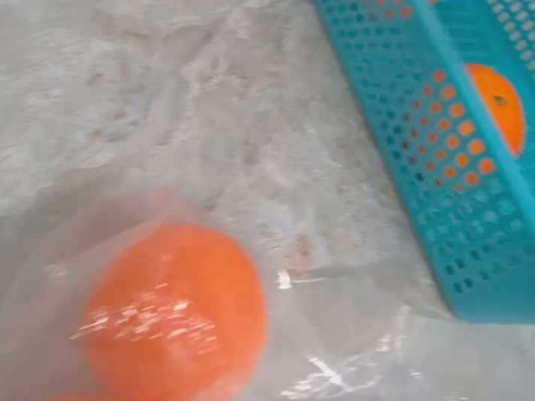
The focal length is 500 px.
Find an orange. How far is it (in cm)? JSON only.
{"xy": [173, 330], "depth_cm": 19.2}
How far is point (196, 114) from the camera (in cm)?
30.3
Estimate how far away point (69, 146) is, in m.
0.262
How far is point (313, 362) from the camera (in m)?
0.256
